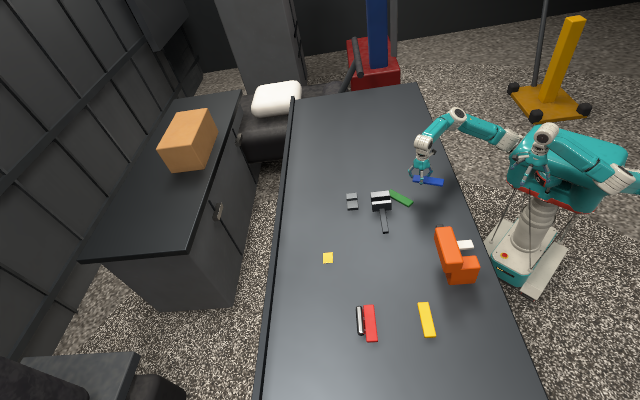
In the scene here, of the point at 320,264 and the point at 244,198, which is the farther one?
the point at 244,198

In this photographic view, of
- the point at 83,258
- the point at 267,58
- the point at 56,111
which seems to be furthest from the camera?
the point at 267,58

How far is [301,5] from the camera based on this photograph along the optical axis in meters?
4.745

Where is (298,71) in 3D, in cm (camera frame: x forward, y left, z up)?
(390.2, 25.8, 154.2)

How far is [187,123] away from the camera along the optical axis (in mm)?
2289

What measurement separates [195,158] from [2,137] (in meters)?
1.341

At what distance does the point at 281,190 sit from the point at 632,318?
2226mm

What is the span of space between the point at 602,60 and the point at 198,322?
513.6 cm

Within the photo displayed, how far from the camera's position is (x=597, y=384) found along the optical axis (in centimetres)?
175.5

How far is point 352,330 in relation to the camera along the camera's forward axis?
1.309 metres

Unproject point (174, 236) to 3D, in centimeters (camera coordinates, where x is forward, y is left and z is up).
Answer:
(186.7, 83.5, -21.0)

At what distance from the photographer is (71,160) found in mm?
2739

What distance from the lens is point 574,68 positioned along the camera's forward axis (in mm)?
3815

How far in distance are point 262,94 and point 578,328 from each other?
289.6 cm

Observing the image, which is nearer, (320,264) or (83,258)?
(320,264)

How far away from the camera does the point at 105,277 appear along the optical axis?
2.819m

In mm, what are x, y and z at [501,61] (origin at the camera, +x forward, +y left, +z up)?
(4189, -2338, 1784)

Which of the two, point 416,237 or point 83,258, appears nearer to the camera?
point 416,237

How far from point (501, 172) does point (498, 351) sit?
213.4cm

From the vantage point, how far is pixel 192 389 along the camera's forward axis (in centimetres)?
207.5

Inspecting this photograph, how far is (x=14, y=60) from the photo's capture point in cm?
235.7

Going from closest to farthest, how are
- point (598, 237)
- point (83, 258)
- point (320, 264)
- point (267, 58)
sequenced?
1. point (320, 264)
2. point (83, 258)
3. point (598, 237)
4. point (267, 58)

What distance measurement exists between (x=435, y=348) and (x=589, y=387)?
124.0cm
